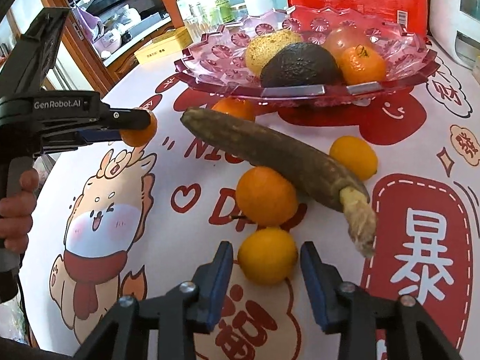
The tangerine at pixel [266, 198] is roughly 1.6 inches across.
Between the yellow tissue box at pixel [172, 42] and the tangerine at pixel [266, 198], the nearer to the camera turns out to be the tangerine.
